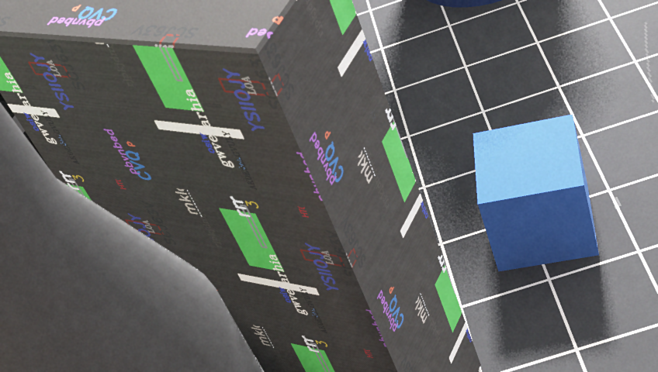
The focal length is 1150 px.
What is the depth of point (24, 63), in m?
0.278
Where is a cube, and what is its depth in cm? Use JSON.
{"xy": [534, 194], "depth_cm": 36.1}
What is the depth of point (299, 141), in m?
0.253
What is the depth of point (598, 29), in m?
0.461
